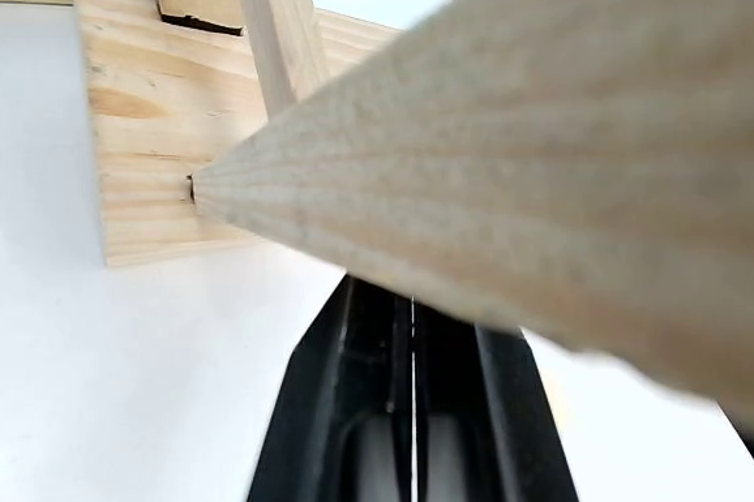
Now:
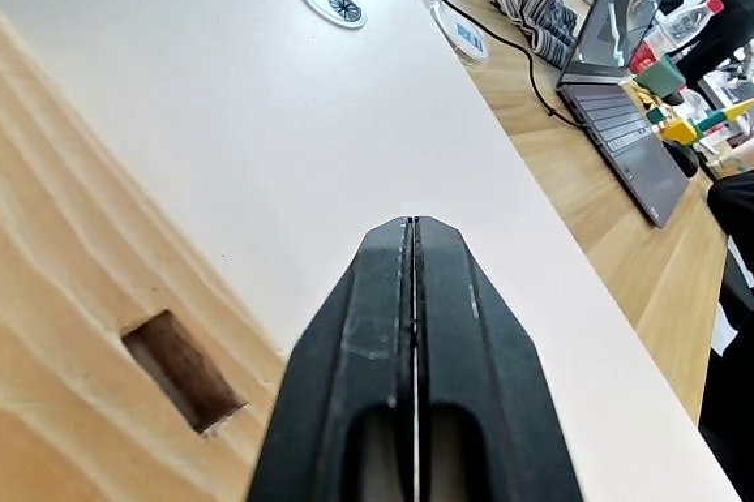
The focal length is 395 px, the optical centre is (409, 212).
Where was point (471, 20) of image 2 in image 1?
hidden
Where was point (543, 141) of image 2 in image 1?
hidden
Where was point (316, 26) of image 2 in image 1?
hidden
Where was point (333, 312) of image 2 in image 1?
on the gripper
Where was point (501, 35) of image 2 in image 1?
hidden
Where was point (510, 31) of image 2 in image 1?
hidden
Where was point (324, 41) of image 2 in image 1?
hidden
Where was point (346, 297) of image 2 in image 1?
on the gripper
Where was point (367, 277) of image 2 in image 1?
on the gripper
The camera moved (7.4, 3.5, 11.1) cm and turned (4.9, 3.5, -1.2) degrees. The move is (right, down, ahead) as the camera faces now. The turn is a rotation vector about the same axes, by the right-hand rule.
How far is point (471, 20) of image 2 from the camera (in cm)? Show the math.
Match in image 1: hidden, so can't triangulate
Depth ~ 54.3 cm
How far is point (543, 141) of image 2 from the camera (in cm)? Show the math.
Match in image 1: hidden, so can't triangulate
Depth ~ 49.1 cm
